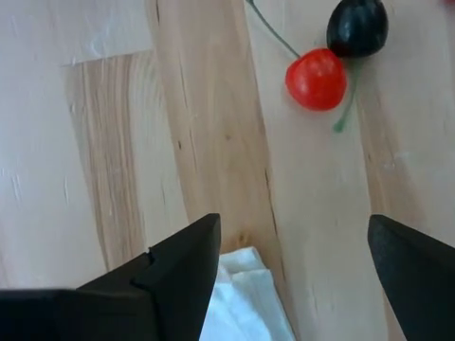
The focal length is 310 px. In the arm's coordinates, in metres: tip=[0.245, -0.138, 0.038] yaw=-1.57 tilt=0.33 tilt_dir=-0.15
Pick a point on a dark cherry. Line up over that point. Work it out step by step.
Dark cherry: pixel (357, 26)
Where the gripper would land: (285, 211)
Gap right in the picture ~ 0.027 m
Gap up in the picture ~ 0.076 m
Picture right, in the arm's axes = (cos(yaw), sin(yaw)) = (cos(-1.57), sin(-1.57)) = (0.001, -1.000)
Picture up, in the arm's axes = (-sin(yaw), cos(yaw)) = (1.000, 0.001)
Move = gap right * picture right + gap up * picture up = 0.027 * (0.001, -1.000) + 0.076 * (1.000, 0.001) = (0.076, -0.027) m
New position = tip + move = (0.245, -0.138) + (0.076, -0.027) = (0.321, -0.165) m
Distance to move = sqrt(0.076**2 + (-0.027)**2) = 0.081 m
Already lined up (within 0.02 m)? 0.081 >= 0.02, so no
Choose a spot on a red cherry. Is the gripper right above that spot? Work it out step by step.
Red cherry: pixel (316, 80)
Where the gripper would land: (285, 211)
Gap right in the picture ~ 0.011 m
Gap up in the picture ~ 0.056 m
Picture right, in the arm's axes = (cos(yaw), sin(yaw)) = (cos(-1.57), sin(-1.57)) = (0.001, -1.000)
Picture up, in the arm's axes = (-sin(yaw), cos(yaw)) = (1.000, 0.001)
Move = gap right * picture right + gap up * picture up = 0.011 * (0.001, -1.000) + 0.056 * (1.000, 0.001) = (0.056, -0.011) m
New position = tip + move = (0.245, -0.138) + (0.056, -0.011) = (0.301, -0.149) m
Distance to move = sqrt(0.056**2 + (-0.011)**2) = 0.057 m
Lined up (within 0.02 m)? 0.057 >= 0.02, so no
